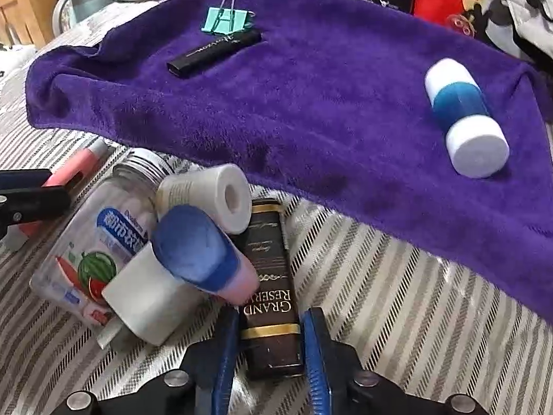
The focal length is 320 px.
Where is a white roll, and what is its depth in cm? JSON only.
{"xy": [219, 192], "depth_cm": 11.7}
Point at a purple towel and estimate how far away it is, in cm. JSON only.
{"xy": [321, 111], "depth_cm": 18.7}
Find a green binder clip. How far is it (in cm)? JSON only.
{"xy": [222, 21], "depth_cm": 24.3}
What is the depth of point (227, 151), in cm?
14.9
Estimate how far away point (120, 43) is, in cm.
21.1
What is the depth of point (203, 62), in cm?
21.2
